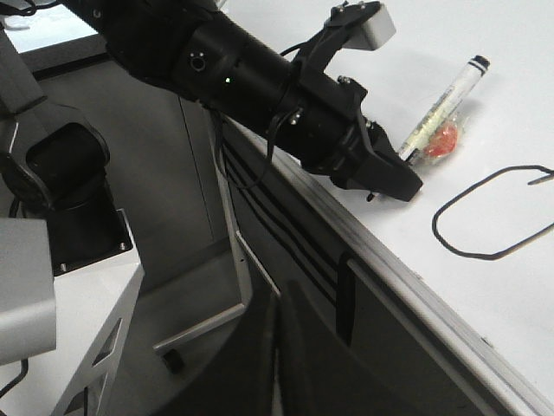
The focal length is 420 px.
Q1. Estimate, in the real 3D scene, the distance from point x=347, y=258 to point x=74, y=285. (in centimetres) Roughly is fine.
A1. 32 cm

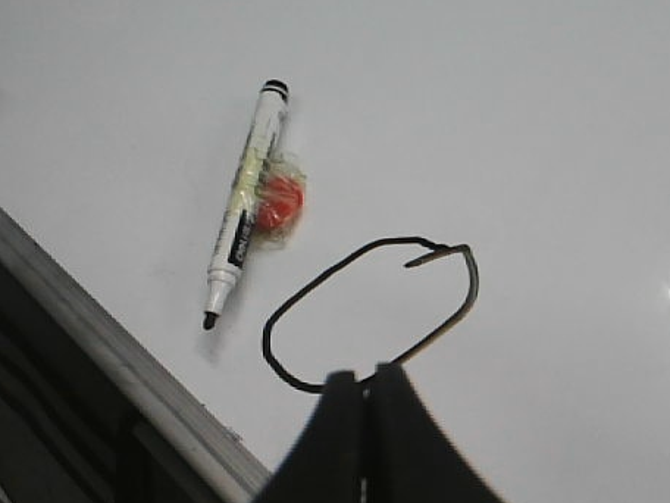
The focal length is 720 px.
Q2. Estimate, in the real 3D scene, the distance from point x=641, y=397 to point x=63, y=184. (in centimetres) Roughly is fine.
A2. 32 cm

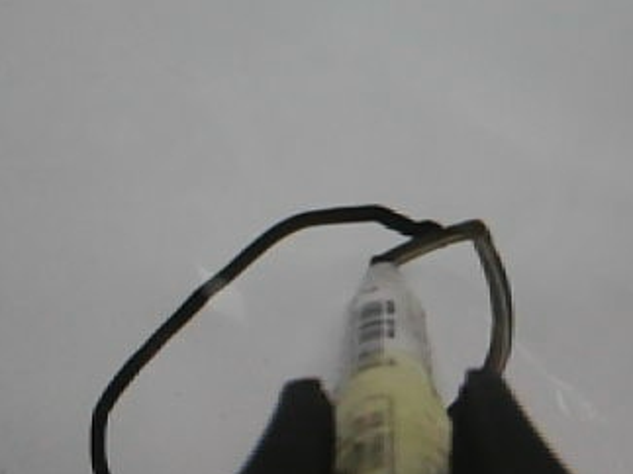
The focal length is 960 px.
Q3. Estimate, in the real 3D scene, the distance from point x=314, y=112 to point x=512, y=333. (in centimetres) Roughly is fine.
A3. 6 cm

